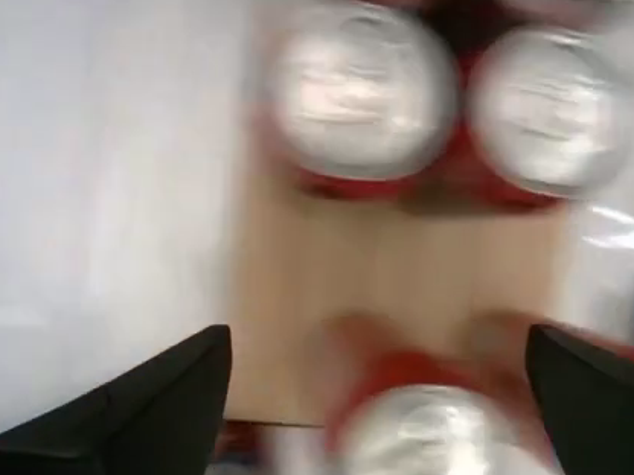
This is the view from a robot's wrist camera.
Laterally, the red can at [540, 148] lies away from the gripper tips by 0.060 meters right.
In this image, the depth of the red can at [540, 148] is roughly 0.163 meters.
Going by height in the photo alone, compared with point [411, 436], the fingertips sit higher.
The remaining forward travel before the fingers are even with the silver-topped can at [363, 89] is 0.064 meters.
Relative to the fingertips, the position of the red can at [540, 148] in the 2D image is higher.
